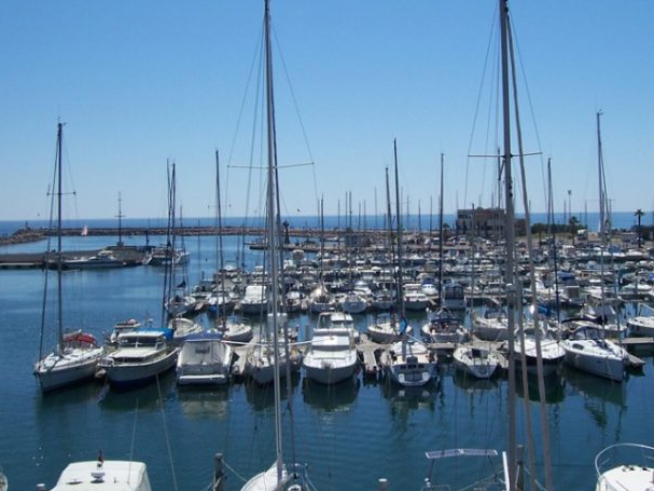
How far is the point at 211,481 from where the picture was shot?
23135mm

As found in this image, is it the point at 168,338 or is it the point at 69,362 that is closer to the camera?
the point at 69,362

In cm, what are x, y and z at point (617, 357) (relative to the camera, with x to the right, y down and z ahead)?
(1499, 578, 3386)

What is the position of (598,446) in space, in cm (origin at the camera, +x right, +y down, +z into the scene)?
(1077, 795, 2617)

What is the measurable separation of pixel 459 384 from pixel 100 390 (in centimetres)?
1841

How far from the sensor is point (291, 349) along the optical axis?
121 feet

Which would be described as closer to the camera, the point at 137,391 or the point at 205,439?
the point at 205,439

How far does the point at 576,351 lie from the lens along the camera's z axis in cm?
3590

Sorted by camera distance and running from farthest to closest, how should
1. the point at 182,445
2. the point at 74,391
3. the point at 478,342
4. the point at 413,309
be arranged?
the point at 413,309 > the point at 478,342 > the point at 74,391 > the point at 182,445

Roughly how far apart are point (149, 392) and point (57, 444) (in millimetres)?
7130

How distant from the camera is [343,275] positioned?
7453 cm

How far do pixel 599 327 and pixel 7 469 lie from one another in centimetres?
3094

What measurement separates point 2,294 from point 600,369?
65593 millimetres

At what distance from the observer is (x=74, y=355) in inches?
1405

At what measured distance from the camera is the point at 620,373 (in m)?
33.7

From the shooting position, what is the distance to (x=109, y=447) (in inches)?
1076

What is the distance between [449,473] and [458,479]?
60 centimetres

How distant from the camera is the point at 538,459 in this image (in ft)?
80.1

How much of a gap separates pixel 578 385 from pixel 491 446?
1057cm

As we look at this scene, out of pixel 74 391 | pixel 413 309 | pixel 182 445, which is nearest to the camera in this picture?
pixel 182 445

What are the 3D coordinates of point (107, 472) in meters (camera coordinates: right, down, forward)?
(-5.53, 5.71, 17.28)

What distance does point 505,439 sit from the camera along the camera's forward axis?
2657cm

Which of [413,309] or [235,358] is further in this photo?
[413,309]
